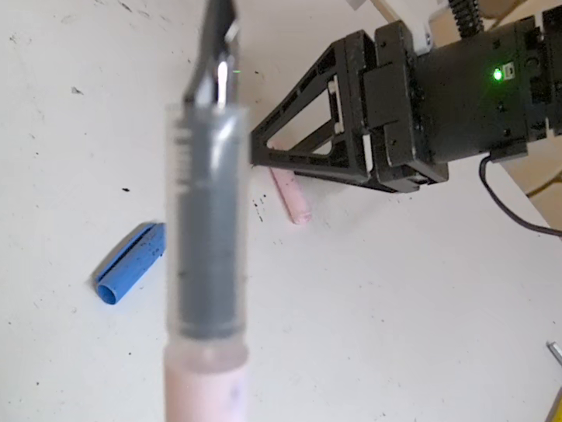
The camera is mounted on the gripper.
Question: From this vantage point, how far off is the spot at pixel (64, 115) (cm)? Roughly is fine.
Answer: 30 cm

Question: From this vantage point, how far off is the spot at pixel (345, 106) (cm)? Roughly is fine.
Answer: 29 cm

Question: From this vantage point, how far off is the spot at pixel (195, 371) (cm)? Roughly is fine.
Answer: 6 cm

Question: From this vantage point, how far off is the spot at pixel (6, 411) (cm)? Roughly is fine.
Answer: 20 cm

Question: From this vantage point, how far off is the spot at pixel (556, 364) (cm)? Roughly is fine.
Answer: 46 cm

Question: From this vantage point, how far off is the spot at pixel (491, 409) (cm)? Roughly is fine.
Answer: 38 cm

